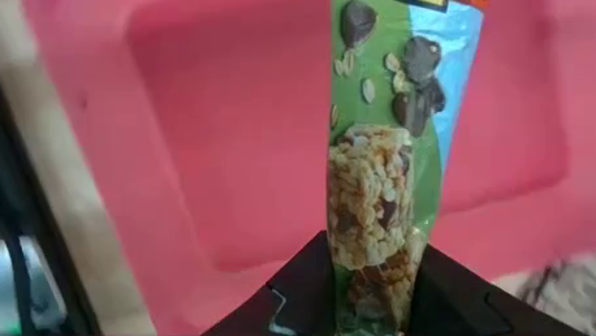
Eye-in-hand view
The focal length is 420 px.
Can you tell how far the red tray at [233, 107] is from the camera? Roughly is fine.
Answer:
Depth: 242 mm.
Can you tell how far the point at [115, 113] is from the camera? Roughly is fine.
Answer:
Depth: 245 mm.
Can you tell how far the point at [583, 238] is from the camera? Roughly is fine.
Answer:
Depth: 251 mm.
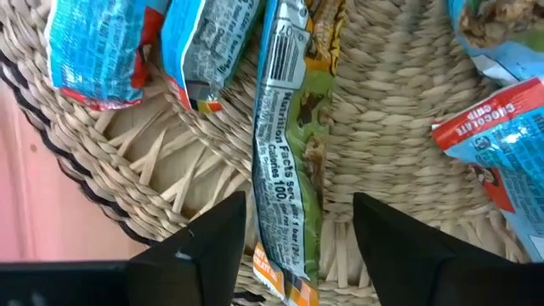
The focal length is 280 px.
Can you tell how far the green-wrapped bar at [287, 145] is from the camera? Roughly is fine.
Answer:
Depth: 93 mm.
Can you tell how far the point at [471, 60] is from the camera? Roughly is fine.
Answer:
Depth: 107 mm.
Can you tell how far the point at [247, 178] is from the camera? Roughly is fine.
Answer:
Depth: 122 mm.
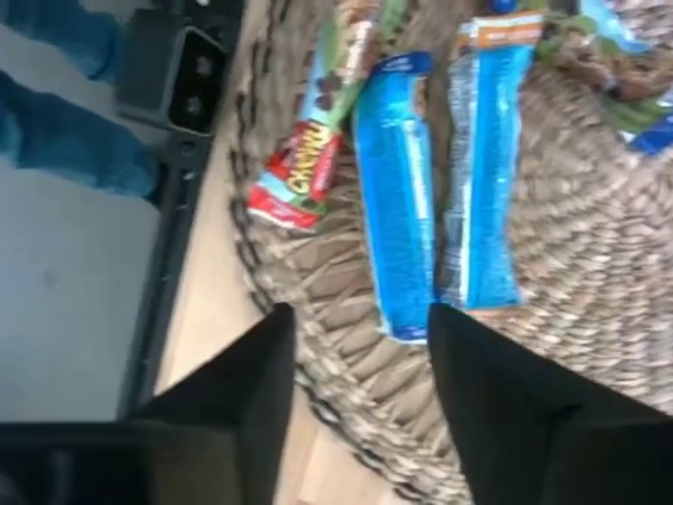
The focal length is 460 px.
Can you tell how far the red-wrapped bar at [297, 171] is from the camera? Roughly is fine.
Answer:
Depth: 203 mm.
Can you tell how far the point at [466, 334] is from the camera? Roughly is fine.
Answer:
Depth: 88 mm.
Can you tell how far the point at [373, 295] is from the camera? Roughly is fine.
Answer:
Depth: 231 mm.
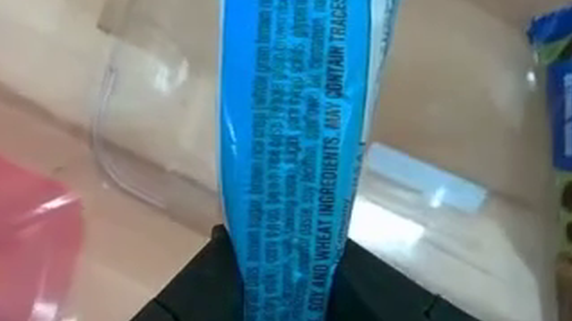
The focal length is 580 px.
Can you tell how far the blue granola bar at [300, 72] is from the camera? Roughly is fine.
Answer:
Depth: 82 mm.
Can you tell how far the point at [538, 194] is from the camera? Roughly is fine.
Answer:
Depth: 186 mm.
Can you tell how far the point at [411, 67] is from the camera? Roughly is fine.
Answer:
Depth: 189 mm.
